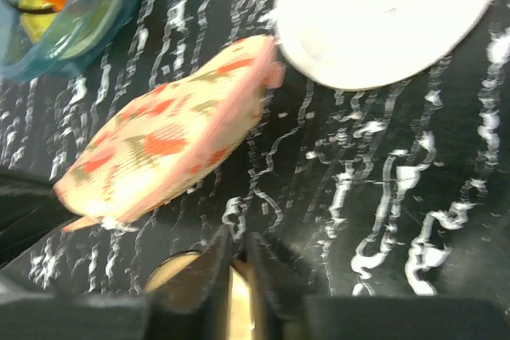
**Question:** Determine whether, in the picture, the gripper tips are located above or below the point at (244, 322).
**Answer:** above

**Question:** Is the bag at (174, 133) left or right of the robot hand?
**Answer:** left

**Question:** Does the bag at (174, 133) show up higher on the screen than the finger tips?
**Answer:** yes

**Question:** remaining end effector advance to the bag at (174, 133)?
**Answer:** about 51 mm

